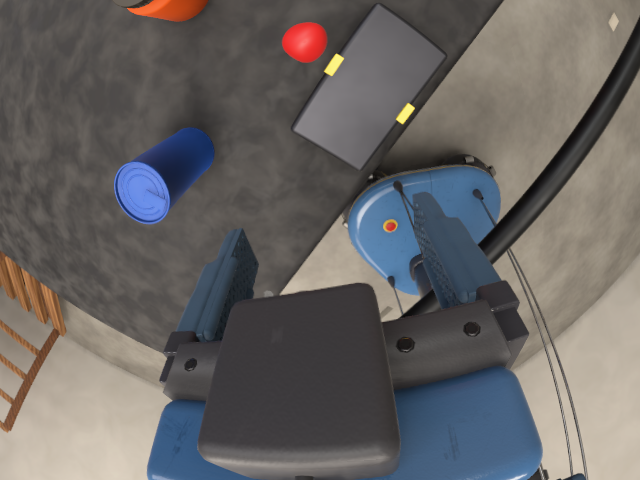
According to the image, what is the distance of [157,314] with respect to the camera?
0.53m

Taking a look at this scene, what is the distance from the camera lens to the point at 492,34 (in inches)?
28.56

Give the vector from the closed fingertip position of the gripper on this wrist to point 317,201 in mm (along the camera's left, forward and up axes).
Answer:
(9, 219, 47)

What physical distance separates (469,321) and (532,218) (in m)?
0.19

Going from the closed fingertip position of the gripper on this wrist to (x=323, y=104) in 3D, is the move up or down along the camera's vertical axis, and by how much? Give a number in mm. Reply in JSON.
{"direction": "up", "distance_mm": 141}

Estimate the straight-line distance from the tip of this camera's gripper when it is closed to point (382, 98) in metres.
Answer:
0.20

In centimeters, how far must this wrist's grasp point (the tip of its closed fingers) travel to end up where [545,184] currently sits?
18.6

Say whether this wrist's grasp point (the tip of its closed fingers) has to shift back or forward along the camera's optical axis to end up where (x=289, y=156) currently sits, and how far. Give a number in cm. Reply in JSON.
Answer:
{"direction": "forward", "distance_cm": 18.3}

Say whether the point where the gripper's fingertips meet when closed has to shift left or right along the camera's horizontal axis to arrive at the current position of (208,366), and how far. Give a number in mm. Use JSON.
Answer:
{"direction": "left", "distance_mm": 38}

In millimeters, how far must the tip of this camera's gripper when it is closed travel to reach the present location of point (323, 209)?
229

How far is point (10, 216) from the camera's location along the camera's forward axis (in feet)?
1.24

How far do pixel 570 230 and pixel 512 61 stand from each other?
3.531 ft

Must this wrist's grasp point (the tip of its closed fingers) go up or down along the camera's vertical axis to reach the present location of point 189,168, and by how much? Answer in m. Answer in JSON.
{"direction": "up", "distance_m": 0.070}

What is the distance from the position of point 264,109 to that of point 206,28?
12.7 cm

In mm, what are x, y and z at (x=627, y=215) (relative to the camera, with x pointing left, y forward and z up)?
(-2177, 1137, 173)

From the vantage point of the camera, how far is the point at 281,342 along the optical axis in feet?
0.16

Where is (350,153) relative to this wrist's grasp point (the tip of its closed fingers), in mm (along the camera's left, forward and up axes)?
(-29, 155, 95)

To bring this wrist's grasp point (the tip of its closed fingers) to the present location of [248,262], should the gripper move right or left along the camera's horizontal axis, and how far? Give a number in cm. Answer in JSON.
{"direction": "left", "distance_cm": 4.6}

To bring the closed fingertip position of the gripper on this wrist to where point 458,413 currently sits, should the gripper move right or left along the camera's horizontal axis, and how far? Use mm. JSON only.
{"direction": "right", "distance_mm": 23}

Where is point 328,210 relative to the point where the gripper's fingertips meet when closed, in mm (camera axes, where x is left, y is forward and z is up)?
(-6, 227, 35)
